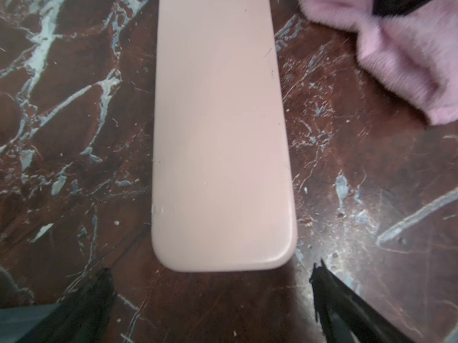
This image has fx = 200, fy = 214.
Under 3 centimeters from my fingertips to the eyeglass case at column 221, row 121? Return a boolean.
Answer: False
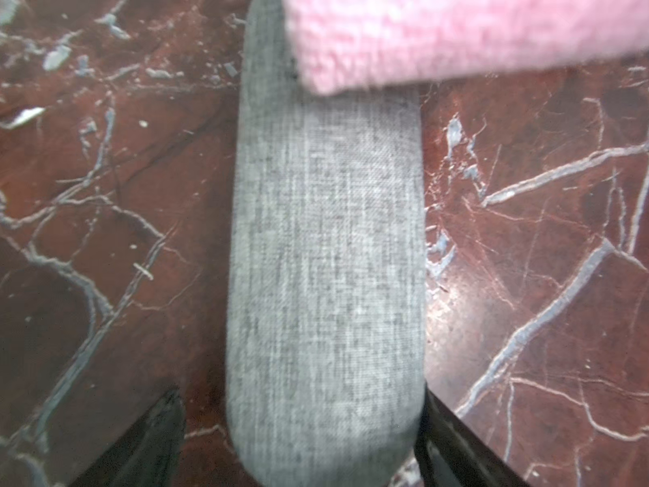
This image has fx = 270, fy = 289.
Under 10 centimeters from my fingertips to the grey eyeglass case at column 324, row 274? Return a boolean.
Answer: True
